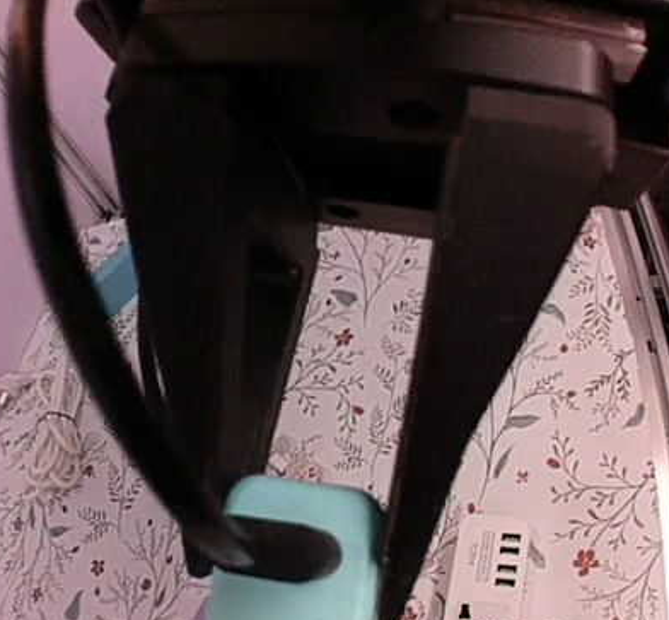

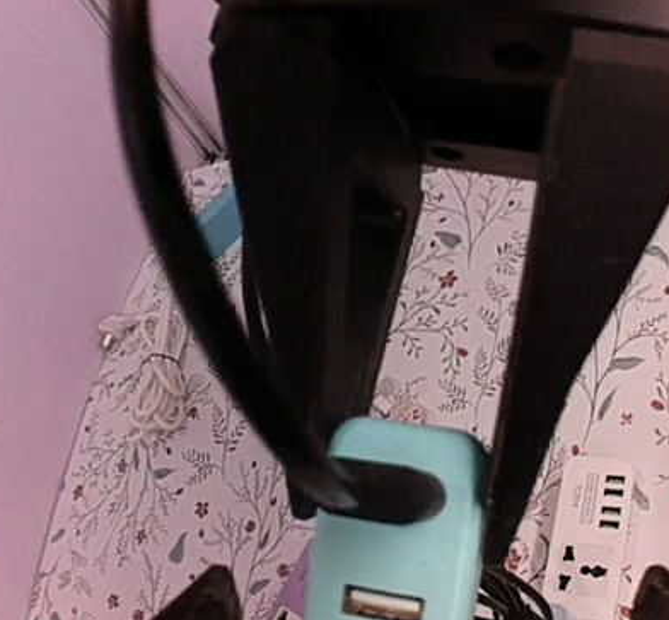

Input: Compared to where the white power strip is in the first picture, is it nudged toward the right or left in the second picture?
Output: Right.
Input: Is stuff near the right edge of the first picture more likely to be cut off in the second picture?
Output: Yes.
